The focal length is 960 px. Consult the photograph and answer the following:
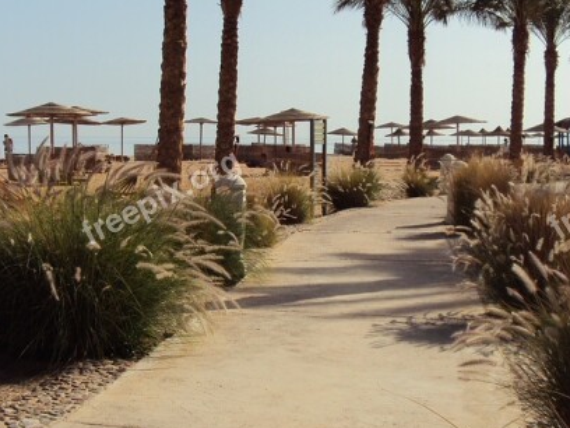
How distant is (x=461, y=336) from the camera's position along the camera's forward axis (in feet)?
18.7

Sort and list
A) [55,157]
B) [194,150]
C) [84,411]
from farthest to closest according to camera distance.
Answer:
[194,150], [55,157], [84,411]

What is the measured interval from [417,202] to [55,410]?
17.8 metres

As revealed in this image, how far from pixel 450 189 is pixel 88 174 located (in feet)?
27.7

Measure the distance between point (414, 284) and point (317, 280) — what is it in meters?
0.97

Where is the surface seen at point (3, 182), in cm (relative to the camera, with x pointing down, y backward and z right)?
(-23, -692, -207)

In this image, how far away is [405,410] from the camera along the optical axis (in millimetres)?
5228

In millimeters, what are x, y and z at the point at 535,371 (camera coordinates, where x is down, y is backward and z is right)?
(728, -4559, 1152)

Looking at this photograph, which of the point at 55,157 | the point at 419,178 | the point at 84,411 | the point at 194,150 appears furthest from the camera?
the point at 194,150

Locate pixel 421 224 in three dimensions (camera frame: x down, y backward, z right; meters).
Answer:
(0.18, -16.32, 2.25)

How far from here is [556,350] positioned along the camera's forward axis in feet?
14.3

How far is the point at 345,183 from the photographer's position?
71.9ft

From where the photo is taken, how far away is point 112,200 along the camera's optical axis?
6.93 meters

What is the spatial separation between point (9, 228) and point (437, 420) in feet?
10.3

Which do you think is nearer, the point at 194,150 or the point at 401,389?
the point at 401,389

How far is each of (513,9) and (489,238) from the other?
3297cm

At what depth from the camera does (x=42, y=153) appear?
7.02m

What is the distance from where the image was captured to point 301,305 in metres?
8.47

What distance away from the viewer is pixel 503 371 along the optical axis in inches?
241

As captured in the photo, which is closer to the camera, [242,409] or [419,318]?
[242,409]

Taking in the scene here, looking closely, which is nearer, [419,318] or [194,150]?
[419,318]

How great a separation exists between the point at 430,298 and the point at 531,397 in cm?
442

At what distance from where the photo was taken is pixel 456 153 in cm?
6023
